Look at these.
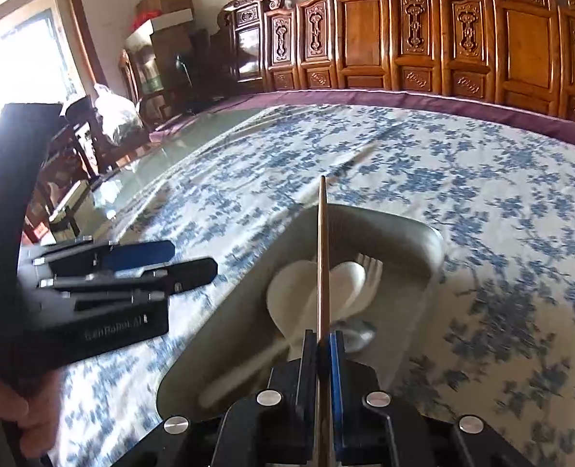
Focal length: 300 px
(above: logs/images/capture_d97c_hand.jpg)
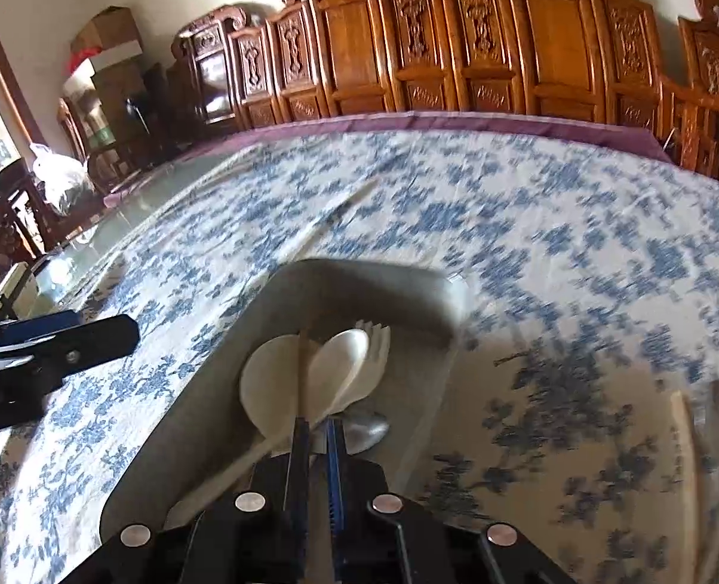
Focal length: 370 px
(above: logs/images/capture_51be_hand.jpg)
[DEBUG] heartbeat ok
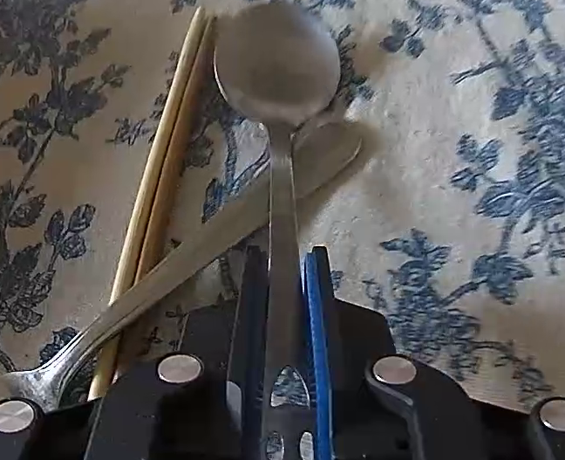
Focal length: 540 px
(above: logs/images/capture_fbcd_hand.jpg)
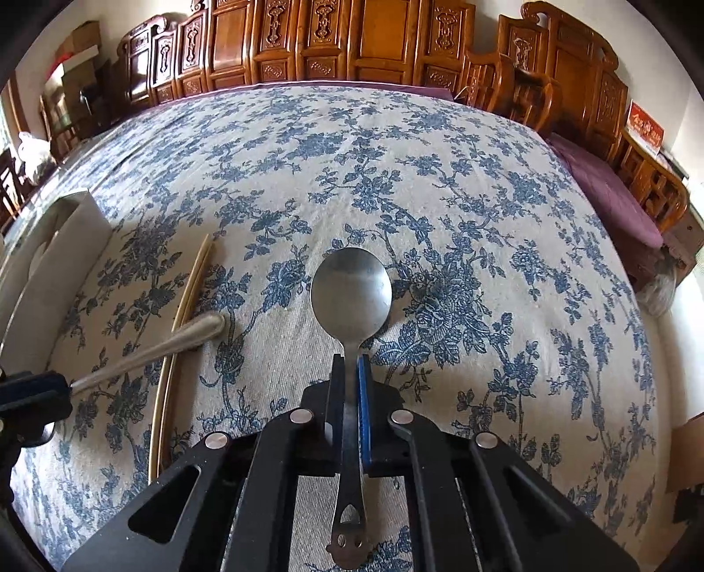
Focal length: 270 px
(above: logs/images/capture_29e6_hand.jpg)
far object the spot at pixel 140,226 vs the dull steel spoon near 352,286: the spot at pixel 140,226
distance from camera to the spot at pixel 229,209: 192 mm
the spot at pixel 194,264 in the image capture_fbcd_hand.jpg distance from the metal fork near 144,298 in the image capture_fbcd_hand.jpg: 17 mm
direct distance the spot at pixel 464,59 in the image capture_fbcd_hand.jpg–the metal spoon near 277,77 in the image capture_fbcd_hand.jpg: 69 mm
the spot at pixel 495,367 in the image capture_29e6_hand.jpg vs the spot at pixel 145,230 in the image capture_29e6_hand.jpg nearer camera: the spot at pixel 495,367 in the image capture_29e6_hand.jpg
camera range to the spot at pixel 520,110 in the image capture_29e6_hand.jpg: 498 mm
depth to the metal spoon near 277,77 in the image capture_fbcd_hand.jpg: 171 mm
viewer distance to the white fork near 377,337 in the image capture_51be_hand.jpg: 207 mm
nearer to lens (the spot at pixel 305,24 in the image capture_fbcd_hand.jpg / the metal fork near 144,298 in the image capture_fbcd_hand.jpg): the metal fork near 144,298 in the image capture_fbcd_hand.jpg
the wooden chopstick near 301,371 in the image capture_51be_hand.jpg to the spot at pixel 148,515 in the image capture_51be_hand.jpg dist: 116 mm
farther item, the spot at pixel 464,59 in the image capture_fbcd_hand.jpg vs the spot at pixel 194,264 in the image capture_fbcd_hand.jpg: the spot at pixel 464,59 in the image capture_fbcd_hand.jpg
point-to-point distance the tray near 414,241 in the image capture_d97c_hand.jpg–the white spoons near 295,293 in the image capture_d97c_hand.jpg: 99 mm
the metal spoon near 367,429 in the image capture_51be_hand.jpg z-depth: 187 mm
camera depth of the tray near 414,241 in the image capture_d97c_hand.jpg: 212 mm
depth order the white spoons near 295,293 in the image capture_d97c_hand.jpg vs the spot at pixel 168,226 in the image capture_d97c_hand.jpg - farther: the spot at pixel 168,226 in the image capture_d97c_hand.jpg
